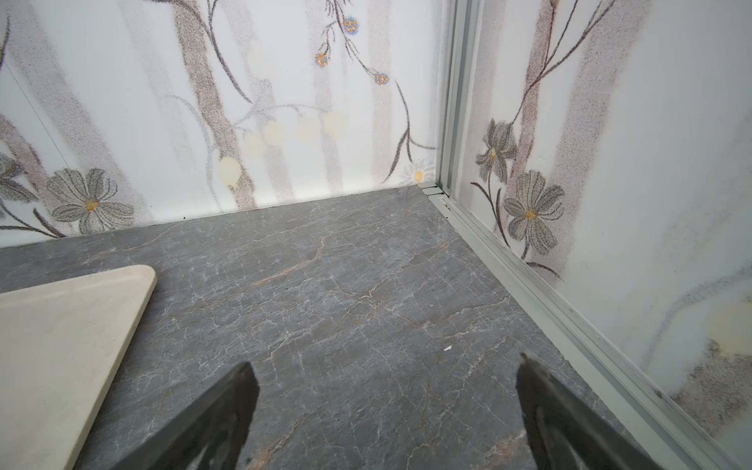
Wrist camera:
The axial distance from the jaws to the beige tray seen at (69, 322) is 0.13 m.
Lining my fingers up with the beige tray seen at (69, 322) takes a sideways move of 0.32 m left.
